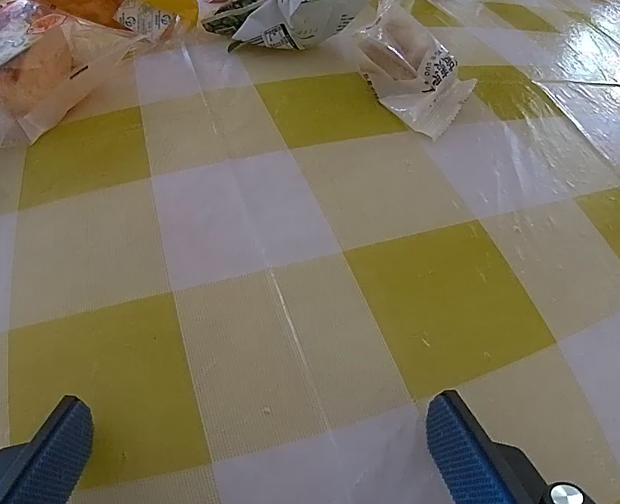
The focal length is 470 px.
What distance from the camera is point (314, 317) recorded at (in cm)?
13.8

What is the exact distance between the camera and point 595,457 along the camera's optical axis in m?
0.113

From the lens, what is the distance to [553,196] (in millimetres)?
184

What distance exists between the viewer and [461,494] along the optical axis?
0.090 metres

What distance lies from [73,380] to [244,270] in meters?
0.063

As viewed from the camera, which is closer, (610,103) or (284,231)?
(284,231)

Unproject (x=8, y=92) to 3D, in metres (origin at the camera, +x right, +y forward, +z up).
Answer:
(-0.129, 0.164, 0.072)

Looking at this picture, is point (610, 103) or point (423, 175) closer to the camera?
point (423, 175)

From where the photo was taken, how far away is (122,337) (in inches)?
5.06

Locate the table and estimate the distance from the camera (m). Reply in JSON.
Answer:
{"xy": [258, 259], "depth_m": 0.150}

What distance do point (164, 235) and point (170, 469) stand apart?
0.079 metres

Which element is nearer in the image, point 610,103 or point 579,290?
point 579,290

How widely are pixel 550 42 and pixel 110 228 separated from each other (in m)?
0.340

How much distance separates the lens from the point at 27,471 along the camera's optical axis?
7.2cm

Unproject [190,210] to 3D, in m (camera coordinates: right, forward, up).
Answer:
(-0.042, 0.162, 0.015)

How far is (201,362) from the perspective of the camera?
126 millimetres

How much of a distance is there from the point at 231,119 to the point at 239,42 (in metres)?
0.075

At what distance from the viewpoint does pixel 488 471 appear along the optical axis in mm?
80
